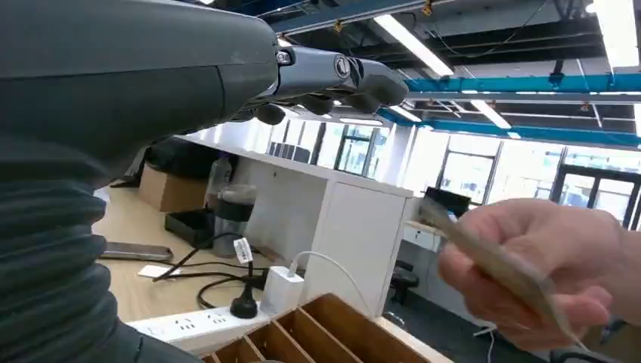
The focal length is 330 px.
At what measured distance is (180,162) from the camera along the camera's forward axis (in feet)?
3.343

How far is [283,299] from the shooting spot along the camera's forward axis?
1.402 feet

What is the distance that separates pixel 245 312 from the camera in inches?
16.55

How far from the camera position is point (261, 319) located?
0.429m

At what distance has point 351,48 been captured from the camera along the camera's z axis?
4598mm

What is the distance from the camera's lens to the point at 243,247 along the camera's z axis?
1.451ft
